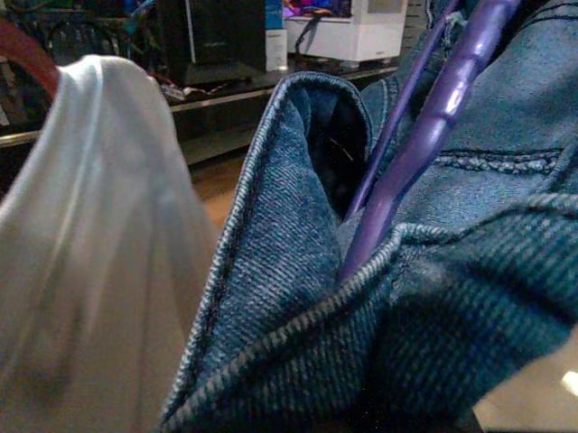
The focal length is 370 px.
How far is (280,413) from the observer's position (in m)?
0.06

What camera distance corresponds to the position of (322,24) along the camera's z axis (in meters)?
0.89

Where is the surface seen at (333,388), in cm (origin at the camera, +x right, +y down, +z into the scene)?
(0.7, 2.9, 6.1)

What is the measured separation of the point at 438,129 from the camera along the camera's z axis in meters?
0.08

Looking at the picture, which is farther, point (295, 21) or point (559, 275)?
point (295, 21)

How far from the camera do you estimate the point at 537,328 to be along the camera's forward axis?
53mm

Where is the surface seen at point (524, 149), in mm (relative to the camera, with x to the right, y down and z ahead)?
(55, -16, 85)

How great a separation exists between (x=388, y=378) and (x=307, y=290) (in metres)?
0.02

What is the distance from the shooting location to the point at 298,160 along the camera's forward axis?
0.08m

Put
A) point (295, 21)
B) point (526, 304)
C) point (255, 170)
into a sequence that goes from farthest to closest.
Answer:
point (295, 21) → point (255, 170) → point (526, 304)

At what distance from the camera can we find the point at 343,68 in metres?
0.88

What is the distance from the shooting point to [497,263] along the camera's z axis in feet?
0.18

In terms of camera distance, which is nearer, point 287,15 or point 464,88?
point 464,88

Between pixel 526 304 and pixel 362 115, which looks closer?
pixel 526 304

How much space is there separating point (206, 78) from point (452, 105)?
61.0 cm

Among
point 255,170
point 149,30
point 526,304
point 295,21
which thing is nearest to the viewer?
point 526,304

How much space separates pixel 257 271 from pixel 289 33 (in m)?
1.00

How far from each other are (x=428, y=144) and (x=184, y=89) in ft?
1.97

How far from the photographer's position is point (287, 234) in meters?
0.07

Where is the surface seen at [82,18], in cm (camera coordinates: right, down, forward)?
(-37.3, -35.4, 65.1)

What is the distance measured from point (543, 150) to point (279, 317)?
2.77 inches

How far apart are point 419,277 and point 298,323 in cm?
2.2

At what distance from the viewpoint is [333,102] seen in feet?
0.31
